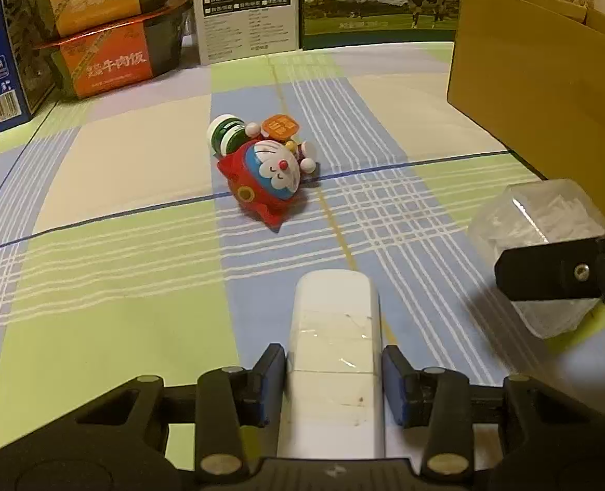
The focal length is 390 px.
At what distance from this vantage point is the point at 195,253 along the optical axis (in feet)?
0.707

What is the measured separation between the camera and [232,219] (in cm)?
23.6

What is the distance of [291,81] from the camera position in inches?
14.95

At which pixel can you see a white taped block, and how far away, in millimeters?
(334, 346), 147 millimeters

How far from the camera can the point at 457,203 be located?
239mm

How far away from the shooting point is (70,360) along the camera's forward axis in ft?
0.543

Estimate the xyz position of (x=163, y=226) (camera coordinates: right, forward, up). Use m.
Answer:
(-0.087, 0.233, 0.012)

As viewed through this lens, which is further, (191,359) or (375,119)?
(375,119)

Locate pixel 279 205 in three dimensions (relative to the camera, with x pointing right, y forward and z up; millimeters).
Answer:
(-14, 226, 23)

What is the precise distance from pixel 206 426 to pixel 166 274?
14.5 cm

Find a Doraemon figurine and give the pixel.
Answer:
[269,180]

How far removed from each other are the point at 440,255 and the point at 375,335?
0.081 m

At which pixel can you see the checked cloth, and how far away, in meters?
[110, 263], 0.212 meters

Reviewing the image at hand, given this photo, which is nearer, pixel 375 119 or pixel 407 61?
pixel 375 119

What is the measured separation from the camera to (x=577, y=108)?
0.665ft

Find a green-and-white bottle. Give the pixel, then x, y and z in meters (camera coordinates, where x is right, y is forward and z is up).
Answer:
(225,134), at (-0.053, 0.255, 0.076)

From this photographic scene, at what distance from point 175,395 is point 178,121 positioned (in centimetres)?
29.0

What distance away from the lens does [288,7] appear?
0.412 m

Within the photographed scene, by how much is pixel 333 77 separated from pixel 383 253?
9.95 inches

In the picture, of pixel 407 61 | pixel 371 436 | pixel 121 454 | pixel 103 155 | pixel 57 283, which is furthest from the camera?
pixel 407 61

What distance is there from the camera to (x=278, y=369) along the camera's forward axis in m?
0.131
